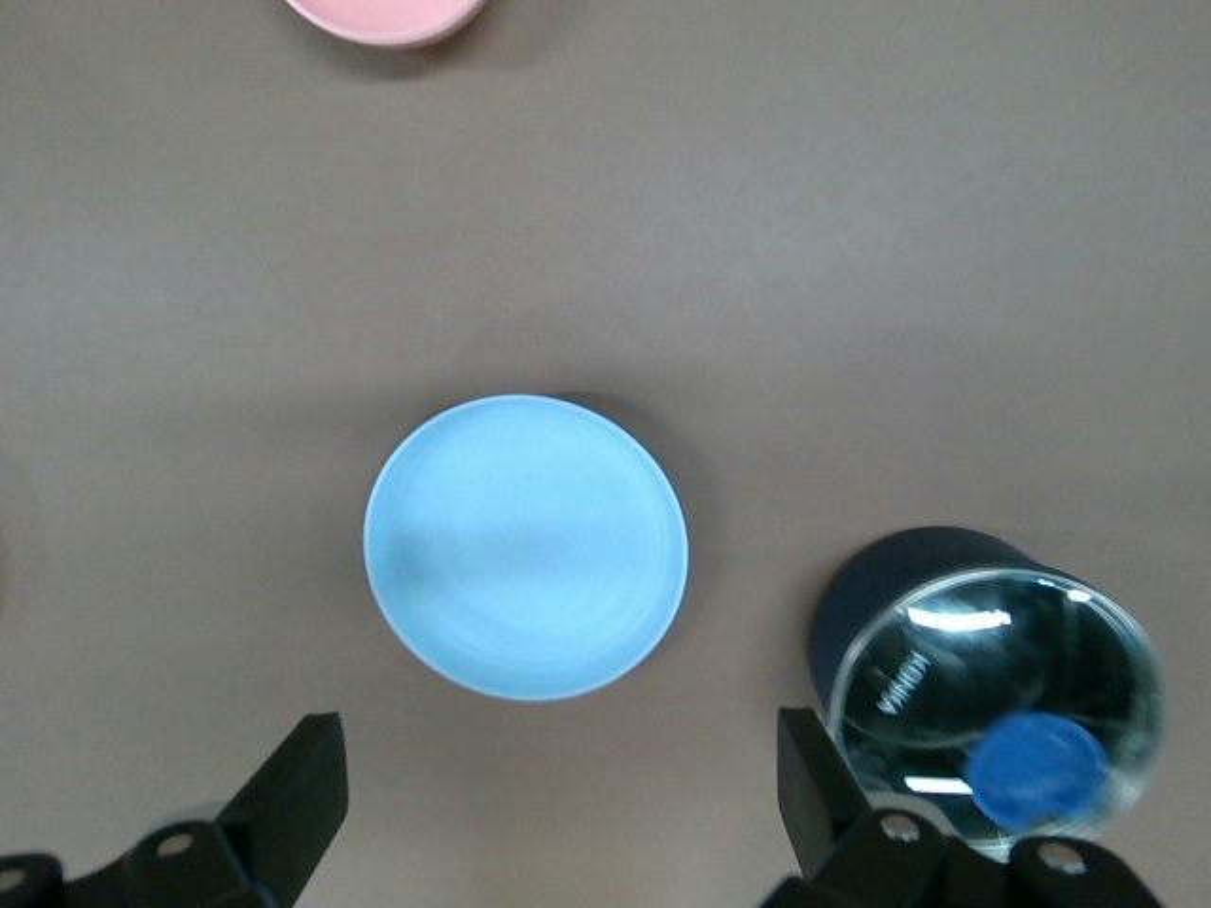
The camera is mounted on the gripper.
The blue plate at pixel (526,549) has a depth from the camera of 18 inches.
From the image, the width of the blue plate at pixel (526,549) is estimated at 8 inches.
